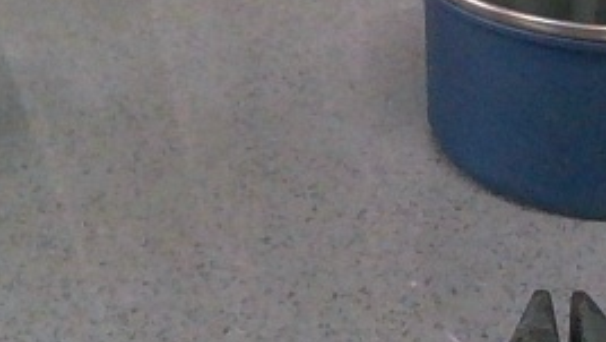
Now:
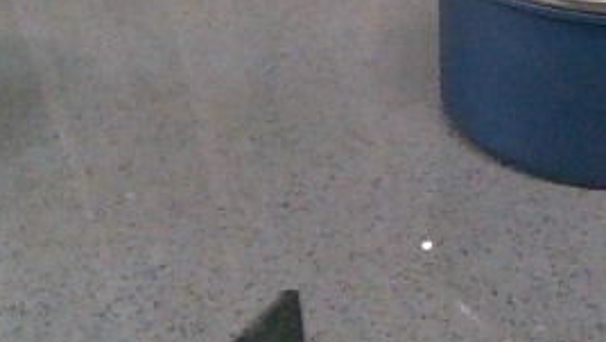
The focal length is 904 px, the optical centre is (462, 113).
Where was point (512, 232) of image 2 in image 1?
[503, 268]
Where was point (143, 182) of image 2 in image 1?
[116, 216]
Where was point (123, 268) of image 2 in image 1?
[93, 312]
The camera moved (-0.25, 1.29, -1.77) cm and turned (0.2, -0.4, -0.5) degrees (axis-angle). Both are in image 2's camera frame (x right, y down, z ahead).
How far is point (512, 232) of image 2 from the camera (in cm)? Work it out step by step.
In image 1: (503, 268)
Lens distortion: small
With the camera's turn undone = (503, 268) rotated by (-0.2, 0.4, 0.5) degrees = (508, 272)
Shift in y = 272 - 232 = 40 px
Pixels from centre = 272 - 113 = 159 px
Depth = (focal length · move down - pixels from centre · move ahead) / shift = (904 · 1.29 - 159 · (-1.77)) / 40 = (1166.16 - (-281.43)) / 40 = 1447.59 / 40 = 36.2 cm
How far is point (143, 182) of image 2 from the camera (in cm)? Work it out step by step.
In image 1: (116, 216)
Lens distortion: small
With the camera's turn undone = (116, 216) rotated by (-0.2, 0.4, 0.5) degrees = (122, 216)
Shift in y = 216 - 182 = 34 px
Pixels from centre = 216 - 113 = 103 px
Depth = (focal length · move down - pixels from centre · move ahead) / shift = (904 · 1.29 - 103 · (-1.77)) / 34 = (1166.16 - (-182.31)) / 34 = 1348.47 / 34 = 39.7 cm
